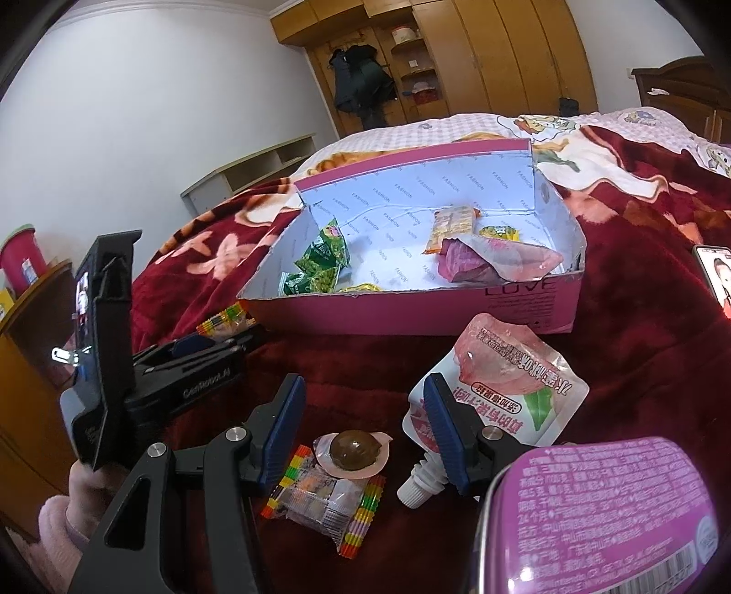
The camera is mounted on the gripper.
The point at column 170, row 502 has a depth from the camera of 4.8cm.
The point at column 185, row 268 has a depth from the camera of 41.6cm.
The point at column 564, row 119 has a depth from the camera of 60.9cm.
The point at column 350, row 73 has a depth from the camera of 237.1cm.
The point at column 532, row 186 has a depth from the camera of 23.1cm.
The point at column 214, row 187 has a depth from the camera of 128.3cm.
